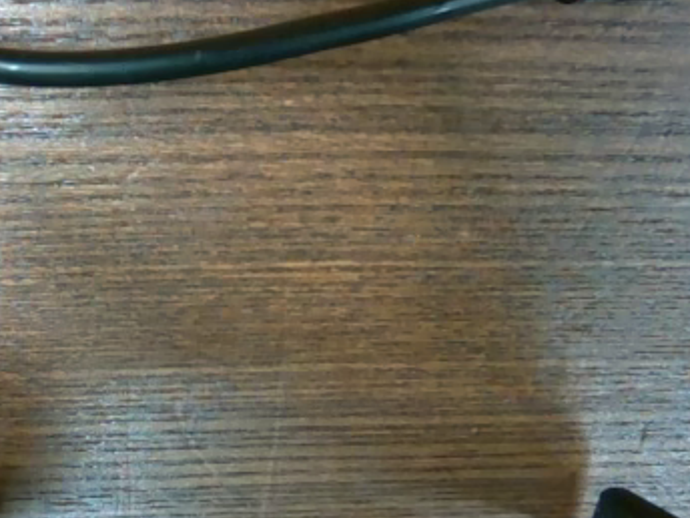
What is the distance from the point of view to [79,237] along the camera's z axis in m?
0.081

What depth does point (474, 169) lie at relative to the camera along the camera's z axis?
0.277 feet

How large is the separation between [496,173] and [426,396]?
3.3cm

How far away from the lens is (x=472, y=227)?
87 millimetres

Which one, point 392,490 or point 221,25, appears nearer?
point 221,25

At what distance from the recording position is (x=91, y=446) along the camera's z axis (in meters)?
0.091

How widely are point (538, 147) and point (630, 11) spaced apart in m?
0.018

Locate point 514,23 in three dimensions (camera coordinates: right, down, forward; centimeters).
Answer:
(2.0, -2.8, 7.9)

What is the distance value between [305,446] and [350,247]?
0.102 ft

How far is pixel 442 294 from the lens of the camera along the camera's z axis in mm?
89

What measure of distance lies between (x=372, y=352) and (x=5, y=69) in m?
0.058

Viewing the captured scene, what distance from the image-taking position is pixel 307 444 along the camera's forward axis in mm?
95

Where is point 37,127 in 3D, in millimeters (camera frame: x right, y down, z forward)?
(-37, -16, 77)

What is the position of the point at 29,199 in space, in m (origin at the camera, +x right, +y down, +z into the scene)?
(-0.040, -0.007, 0.079)

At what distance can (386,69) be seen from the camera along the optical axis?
79 millimetres

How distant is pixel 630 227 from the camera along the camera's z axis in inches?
3.51

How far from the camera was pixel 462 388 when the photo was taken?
94 millimetres

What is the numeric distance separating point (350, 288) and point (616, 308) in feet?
0.122

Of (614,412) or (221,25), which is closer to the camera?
(221,25)

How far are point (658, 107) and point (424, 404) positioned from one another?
0.049m

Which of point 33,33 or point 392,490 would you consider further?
point 392,490
